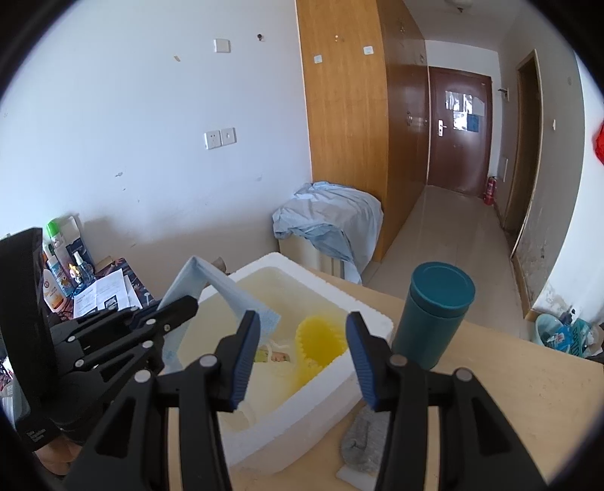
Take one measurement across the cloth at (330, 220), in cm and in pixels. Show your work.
Actual span ≈ 65.0 cm
Edges: (292, 198), (375, 246)
Span in the image = √((375 − 292)² + (246 − 198)²) = 96 px
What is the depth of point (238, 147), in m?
1.093
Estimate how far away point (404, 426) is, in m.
0.044
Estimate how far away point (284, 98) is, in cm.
121.5
